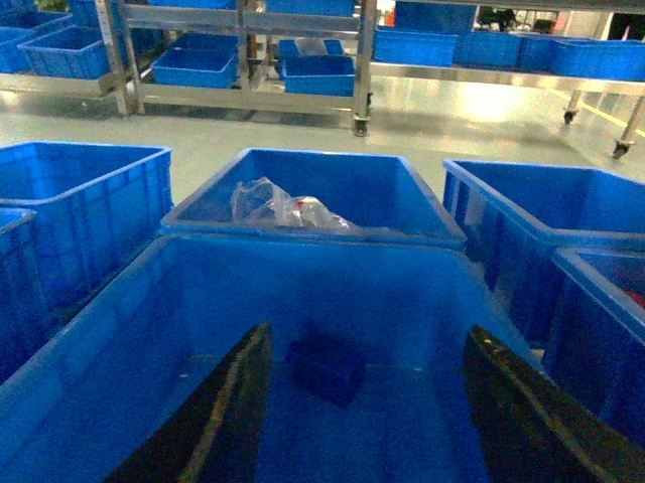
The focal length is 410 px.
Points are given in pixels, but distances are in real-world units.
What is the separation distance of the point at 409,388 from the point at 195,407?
1.364 feet

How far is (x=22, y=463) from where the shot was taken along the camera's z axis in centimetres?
22.7

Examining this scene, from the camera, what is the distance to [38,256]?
0.489 metres

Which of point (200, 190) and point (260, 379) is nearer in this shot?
point (260, 379)

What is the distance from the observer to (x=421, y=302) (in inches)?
17.65

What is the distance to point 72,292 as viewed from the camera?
0.562 m

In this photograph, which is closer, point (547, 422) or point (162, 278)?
point (547, 422)

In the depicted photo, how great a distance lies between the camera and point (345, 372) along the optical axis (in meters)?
0.414

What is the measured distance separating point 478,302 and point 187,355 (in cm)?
32.7

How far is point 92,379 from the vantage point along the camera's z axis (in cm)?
28.9

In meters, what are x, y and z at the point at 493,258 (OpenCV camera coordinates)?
(0.248, 0.010, 0.616)

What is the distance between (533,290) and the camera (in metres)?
0.485

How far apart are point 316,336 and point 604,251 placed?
33.3cm

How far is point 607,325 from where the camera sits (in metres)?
0.358

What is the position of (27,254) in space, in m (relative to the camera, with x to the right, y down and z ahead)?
(-0.346, 0.003, 0.466)

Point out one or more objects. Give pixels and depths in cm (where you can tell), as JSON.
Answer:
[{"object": "crumpled clear bag", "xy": [277, 206]}, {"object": "big blue bin", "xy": [121, 332], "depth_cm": 32.7}]

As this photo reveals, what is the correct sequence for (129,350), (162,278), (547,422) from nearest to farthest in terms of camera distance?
1. (547,422)
2. (129,350)
3. (162,278)

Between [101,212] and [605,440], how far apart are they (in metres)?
0.694
